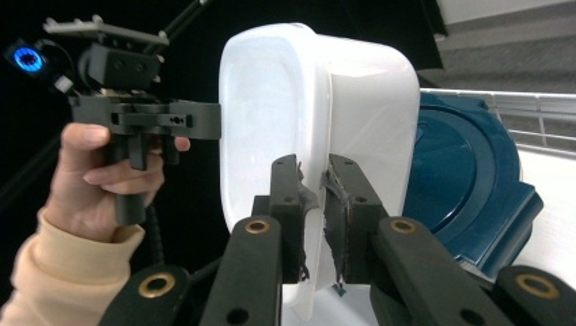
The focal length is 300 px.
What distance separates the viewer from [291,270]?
0.250ft

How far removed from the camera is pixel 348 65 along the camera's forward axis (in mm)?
121

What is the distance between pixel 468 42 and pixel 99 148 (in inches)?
60.35

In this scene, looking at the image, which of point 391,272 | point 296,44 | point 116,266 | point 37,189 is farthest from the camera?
point 37,189

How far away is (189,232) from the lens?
43.75 inches

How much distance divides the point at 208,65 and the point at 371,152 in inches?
37.98

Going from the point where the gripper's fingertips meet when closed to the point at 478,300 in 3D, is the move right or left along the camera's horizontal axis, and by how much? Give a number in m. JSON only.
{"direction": "right", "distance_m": 0.024}

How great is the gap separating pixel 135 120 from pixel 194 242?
3.366 ft

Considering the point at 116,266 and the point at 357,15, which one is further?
the point at 357,15

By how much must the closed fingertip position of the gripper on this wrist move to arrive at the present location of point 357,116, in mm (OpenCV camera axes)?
(21, -26, 13)

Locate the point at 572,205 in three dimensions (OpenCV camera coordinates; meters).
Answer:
(0.189, 0.029, 0.195)

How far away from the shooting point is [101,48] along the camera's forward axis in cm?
22.2

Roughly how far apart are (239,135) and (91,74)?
0.142 metres

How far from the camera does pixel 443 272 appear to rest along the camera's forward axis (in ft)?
0.183

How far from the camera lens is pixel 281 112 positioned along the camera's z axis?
135mm

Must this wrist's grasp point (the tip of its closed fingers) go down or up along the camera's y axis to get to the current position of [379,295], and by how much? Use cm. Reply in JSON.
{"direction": "down", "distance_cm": 2.5}

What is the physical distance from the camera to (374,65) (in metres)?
0.135

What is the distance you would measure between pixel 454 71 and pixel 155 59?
134.7 cm

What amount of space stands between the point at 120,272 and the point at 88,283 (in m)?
0.026

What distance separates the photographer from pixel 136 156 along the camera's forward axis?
207 millimetres

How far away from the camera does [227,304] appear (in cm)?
4.8

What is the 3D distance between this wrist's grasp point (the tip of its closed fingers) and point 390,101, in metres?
0.060

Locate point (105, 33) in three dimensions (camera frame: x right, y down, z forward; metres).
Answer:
(-0.137, -0.097, 0.220)

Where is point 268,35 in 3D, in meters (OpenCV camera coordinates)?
(-0.008, -0.055, 0.129)

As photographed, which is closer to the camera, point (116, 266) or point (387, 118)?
point (387, 118)

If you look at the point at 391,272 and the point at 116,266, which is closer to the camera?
the point at 391,272

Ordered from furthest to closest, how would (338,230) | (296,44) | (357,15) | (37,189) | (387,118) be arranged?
1. (357,15)
2. (37,189)
3. (387,118)
4. (296,44)
5. (338,230)
